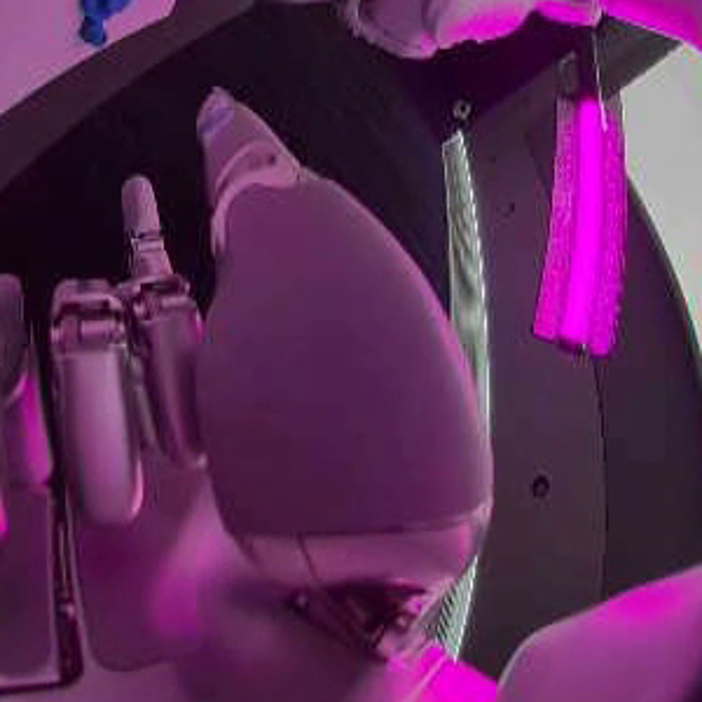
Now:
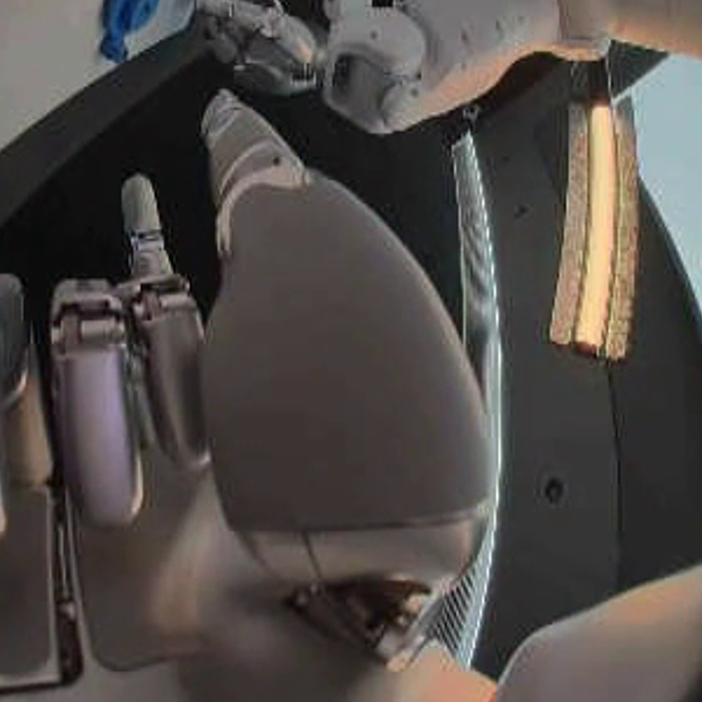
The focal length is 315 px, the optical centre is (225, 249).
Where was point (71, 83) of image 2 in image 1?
[50, 66]
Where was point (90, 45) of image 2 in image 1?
[68, 29]
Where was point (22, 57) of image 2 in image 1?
[0, 38]
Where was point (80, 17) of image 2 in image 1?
[58, 0]
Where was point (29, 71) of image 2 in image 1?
[7, 52]
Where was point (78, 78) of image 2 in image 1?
[58, 61]
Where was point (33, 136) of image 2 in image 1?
[14, 119]
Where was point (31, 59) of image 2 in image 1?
[9, 41]
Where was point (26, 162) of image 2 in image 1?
[8, 145]
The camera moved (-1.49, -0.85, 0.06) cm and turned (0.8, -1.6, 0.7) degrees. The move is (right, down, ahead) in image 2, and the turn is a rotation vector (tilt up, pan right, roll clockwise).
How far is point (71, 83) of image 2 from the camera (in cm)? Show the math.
In image 1: (50, 66)
Lens distortion: too large to triangulate
Depth by eye ≈ 23.7 cm
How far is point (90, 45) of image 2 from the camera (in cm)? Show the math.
In image 1: (68, 29)
Lens distortion: too large to triangulate
Depth by eye ≈ 22.6 cm
